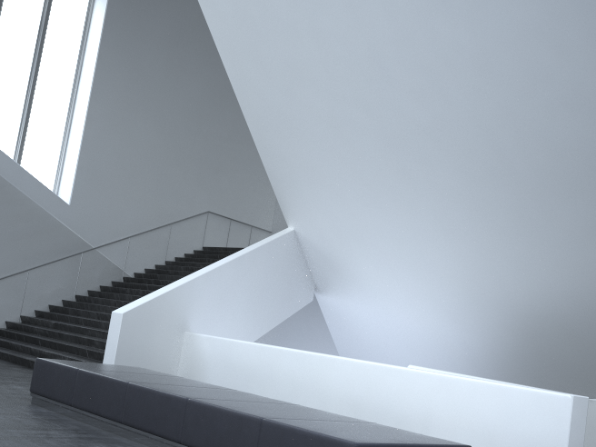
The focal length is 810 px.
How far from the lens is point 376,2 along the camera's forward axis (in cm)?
1098

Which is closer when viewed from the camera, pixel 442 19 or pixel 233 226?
pixel 442 19

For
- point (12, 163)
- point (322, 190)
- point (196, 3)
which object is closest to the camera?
point (322, 190)

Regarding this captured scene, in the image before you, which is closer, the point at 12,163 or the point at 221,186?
the point at 12,163

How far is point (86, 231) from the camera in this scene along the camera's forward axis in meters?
21.2

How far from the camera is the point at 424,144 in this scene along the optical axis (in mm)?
12288

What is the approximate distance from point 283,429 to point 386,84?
6.74m

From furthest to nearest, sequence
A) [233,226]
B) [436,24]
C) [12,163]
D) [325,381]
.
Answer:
1. [233,226]
2. [12,163]
3. [325,381]
4. [436,24]

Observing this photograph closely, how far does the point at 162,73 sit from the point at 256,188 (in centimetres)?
549

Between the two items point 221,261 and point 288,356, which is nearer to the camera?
point 288,356

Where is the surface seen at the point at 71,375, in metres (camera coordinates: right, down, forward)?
(-2.63, 1.78, 9.58)

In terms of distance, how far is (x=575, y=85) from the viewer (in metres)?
9.15

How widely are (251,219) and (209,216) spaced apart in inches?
82.9

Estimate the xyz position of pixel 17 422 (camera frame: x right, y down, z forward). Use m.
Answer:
(-2.90, 2.08, 8.57)

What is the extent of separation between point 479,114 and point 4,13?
1331 centimetres

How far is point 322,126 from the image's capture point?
47.3 feet

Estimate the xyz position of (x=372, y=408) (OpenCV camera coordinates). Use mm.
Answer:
(1033, 2552, 10996)

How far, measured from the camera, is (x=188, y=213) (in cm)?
2435

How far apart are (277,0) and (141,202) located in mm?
11050

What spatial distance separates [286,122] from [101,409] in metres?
7.79

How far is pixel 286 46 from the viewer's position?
1356 cm

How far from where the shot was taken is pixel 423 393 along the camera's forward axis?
1038cm

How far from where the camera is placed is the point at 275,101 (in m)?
15.1
